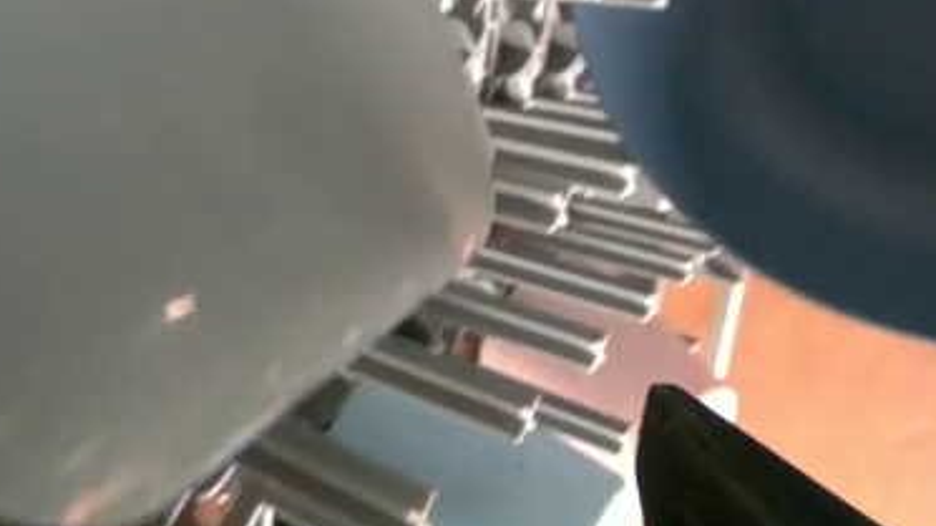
Input: How far must the arm move sideways so the gripper is aligned with the light-blue cup at column 539, row 512?
Output: 5.2 centimeters to the right
Input: Sideways adjustment for the dark-blue plate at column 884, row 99?
Output: 15.1 centimeters to the right
Input: How much up or down, in end-effector terms, separates the jaws' aim from the light-blue cup at column 539, row 512?
Output: 11.6 centimeters down
Input: Along the gripper's axis, how far is the dark-blue plate ahead of the jaws?
Output: ~14.8 centimeters
